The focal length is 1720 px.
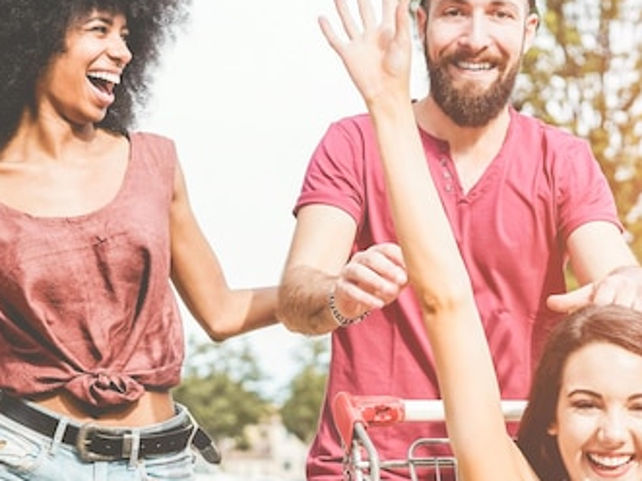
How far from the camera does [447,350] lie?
2777 millimetres

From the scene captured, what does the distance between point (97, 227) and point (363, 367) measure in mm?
650

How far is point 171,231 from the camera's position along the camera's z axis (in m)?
3.94

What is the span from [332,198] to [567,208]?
1.62ft

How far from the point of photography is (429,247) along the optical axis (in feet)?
9.24

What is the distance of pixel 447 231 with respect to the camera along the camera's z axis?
2839 mm

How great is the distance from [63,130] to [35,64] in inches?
7.0

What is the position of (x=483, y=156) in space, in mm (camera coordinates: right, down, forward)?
(343, -178, 3617)

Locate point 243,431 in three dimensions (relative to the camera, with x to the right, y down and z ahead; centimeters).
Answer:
(-338, 833, 7471)

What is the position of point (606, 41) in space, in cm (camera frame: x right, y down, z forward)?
(271, -189, 1630)

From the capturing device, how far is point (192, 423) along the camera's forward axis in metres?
3.79

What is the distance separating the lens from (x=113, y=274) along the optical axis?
12.0ft

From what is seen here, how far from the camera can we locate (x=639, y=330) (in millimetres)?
2862

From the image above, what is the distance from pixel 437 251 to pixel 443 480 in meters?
0.67

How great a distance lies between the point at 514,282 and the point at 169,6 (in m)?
1.36

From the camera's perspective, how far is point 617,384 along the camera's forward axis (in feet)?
9.31

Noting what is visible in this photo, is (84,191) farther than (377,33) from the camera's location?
Yes

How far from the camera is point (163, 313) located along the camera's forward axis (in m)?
3.76

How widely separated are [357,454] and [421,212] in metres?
0.43

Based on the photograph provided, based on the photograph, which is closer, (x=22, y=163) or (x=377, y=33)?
(x=377, y=33)
